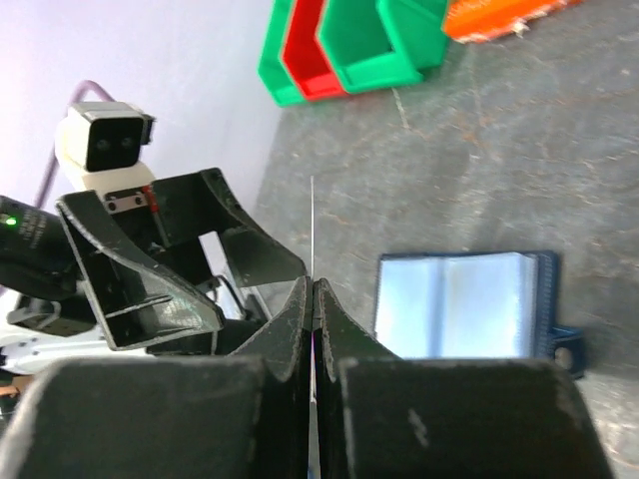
depth from camera for the surface at (471,59)
Give it in centimetres. A rough figure will do. Answer: 31 cm
Tell me how far into the scene the surface at (601,421) sits, measured from the camera. Give it in centimetres. A rough figure will do. Answer: 19 cm
Tell me how far into the scene the surface at (138,316) sits, measured from the camera. Give it in centimetres. A rough figure will do. Answer: 24 cm
how far between the surface at (138,316) and the surface at (471,59)
Give it in centimetres. A rough figure will do. Answer: 31 cm
